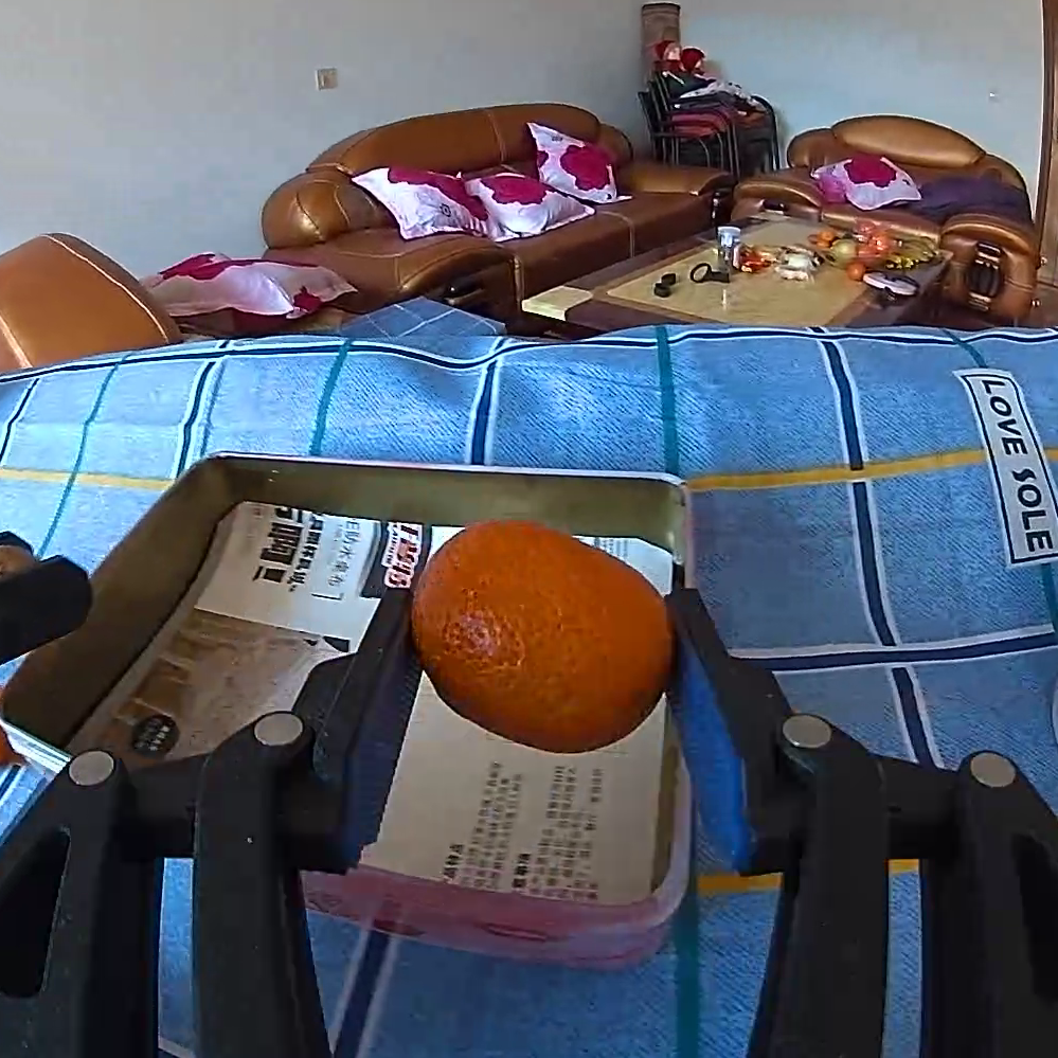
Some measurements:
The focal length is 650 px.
gripper aperture needed for the larger orange at [542, 635]?
[a] 44 millimeters [b] 69 millimeters
=> [a] 44 millimeters
Tell me the distance from the viewpoint to the larger orange at [542, 635].
[a] 174 millimeters [b] 53 millimeters [c] 96 millimeters
=> [c] 96 millimeters
